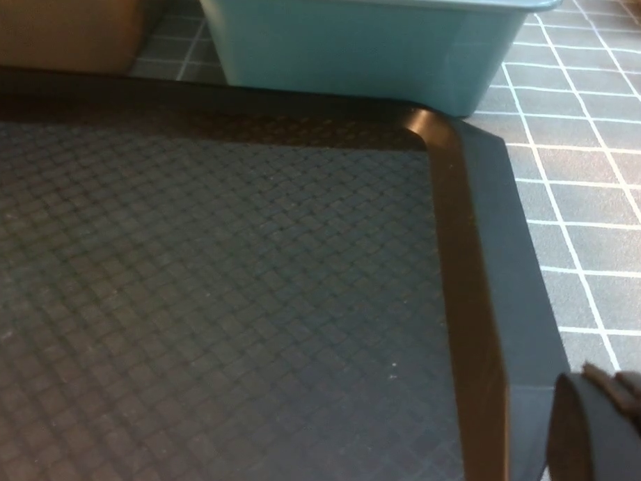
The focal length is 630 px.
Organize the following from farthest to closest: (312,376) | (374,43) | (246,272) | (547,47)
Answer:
(547,47) > (374,43) > (246,272) > (312,376)

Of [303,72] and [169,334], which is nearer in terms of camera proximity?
[169,334]

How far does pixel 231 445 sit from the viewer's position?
0.786 feet

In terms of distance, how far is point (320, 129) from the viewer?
1.331 feet

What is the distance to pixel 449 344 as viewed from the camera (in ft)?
0.915

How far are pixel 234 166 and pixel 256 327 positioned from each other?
12.3 cm

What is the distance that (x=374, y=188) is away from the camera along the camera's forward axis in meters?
0.363

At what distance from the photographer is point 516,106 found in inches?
17.61

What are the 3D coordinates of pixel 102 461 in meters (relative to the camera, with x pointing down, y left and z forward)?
(0.080, 0.078, 0.234)

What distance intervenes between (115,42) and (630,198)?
0.334 metres

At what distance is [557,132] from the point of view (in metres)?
0.421

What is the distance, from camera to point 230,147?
385 mm

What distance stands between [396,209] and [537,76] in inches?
8.37

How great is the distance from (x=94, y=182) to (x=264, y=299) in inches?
5.03

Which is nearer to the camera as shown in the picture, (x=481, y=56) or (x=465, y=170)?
(x=465, y=170)

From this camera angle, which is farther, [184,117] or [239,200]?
[184,117]

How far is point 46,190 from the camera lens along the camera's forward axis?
34.8 cm

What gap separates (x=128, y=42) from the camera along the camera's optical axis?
435mm

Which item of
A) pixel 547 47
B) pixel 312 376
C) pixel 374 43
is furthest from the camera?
pixel 547 47

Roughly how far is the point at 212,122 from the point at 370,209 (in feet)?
0.411

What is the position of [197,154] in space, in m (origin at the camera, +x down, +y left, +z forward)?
(-0.050, 0.072, 0.379)

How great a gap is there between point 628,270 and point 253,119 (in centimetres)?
24.1

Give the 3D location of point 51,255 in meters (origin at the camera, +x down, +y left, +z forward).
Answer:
(0.007, 0.127, 0.312)
